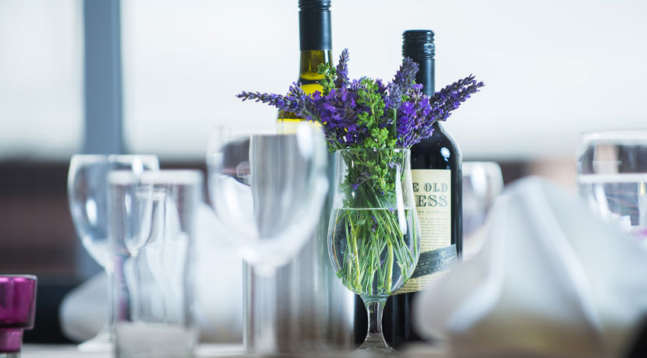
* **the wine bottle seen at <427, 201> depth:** 1050 millimetres
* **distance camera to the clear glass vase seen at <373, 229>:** 997 millimetres
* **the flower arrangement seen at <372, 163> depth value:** 988 millimetres
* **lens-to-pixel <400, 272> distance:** 996 millimetres
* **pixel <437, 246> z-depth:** 1042 millimetres
